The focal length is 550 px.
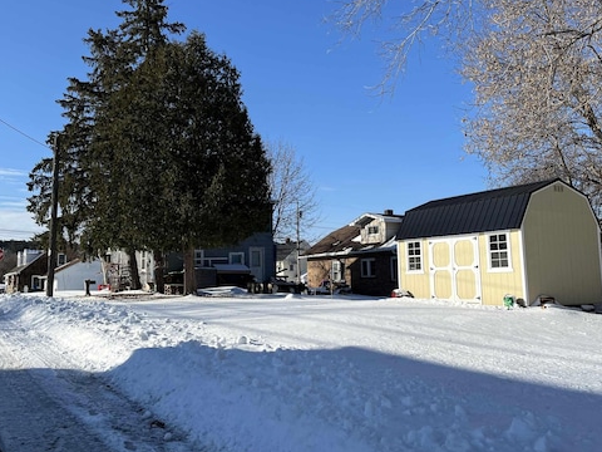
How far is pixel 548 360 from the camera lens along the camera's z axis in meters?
9.03

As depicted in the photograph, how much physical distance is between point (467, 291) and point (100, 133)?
2016cm

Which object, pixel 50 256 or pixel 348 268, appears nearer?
pixel 50 256

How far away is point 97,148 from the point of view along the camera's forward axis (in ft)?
94.4

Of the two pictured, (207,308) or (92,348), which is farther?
(207,308)

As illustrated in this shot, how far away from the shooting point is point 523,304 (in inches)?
735

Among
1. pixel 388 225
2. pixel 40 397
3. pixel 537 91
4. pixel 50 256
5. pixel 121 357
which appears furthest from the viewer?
pixel 388 225

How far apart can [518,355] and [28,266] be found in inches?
2435

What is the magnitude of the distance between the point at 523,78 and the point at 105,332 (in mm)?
9679

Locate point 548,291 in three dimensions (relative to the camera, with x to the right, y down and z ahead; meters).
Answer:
(8.56, 2.27, 19.29)

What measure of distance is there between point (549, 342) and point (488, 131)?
7045 mm

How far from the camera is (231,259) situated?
37238 millimetres

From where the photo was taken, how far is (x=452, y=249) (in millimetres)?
21520

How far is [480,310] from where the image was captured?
17.1 metres

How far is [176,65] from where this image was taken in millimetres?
24228

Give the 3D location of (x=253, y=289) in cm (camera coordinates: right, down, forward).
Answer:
(-264, 354, 3127)

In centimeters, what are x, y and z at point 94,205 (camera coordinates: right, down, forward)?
(-1132, -114, 3040)

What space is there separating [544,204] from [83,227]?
25.4 m

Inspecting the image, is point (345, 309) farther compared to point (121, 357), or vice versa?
point (345, 309)

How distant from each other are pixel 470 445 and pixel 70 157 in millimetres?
33735

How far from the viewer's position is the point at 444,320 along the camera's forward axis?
13977 mm

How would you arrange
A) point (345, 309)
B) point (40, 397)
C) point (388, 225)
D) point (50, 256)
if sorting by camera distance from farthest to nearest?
point (388, 225) → point (50, 256) → point (345, 309) → point (40, 397)

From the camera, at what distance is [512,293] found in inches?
753
